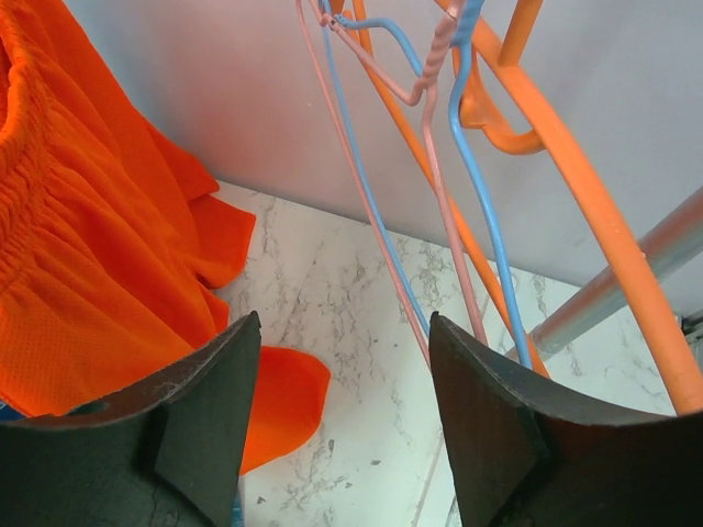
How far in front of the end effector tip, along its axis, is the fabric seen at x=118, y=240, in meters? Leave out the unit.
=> 0.103
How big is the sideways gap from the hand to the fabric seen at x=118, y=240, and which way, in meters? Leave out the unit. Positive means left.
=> 0.141
